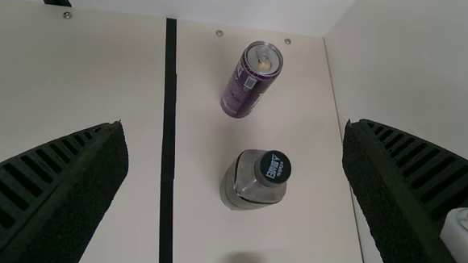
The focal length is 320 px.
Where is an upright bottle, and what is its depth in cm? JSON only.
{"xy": [251, 186], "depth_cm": 37.2}
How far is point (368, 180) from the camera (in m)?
0.092
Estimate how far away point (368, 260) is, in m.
0.511
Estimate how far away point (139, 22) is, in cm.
55.9
